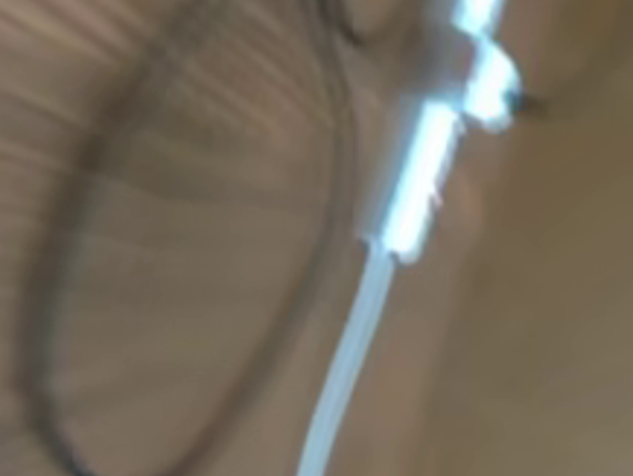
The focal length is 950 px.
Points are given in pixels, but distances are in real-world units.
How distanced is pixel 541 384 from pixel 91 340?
0.690m

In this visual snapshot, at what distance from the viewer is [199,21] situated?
387 mm

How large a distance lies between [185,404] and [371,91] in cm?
21.4

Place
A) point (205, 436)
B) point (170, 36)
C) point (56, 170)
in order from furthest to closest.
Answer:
1. point (205, 436)
2. point (170, 36)
3. point (56, 170)

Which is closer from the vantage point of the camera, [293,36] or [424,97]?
[293,36]

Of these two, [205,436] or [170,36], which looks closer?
[170,36]

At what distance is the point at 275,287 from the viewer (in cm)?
54.2

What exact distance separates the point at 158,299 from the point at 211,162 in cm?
6.3

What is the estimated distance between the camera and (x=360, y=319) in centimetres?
69.6

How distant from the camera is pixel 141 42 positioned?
0.357 metres

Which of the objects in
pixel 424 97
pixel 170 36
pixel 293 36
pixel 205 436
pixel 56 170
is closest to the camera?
pixel 56 170

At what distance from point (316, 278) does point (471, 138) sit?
30.1 centimetres

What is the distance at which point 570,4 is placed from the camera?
100.1cm

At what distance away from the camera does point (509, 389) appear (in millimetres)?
1001

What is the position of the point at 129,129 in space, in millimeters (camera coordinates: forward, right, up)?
(369, -64, 38)

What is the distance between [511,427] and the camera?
3.277 ft

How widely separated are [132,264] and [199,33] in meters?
0.094

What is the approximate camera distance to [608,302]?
0.972 meters

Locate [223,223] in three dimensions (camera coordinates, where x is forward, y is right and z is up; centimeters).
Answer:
(45.9, -4.0, 0.6)

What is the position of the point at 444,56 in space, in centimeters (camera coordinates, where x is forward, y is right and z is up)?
(61.7, 8.4, 11.7)

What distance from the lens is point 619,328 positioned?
96.6cm

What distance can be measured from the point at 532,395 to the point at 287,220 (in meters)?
0.556

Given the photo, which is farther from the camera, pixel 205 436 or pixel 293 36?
pixel 205 436
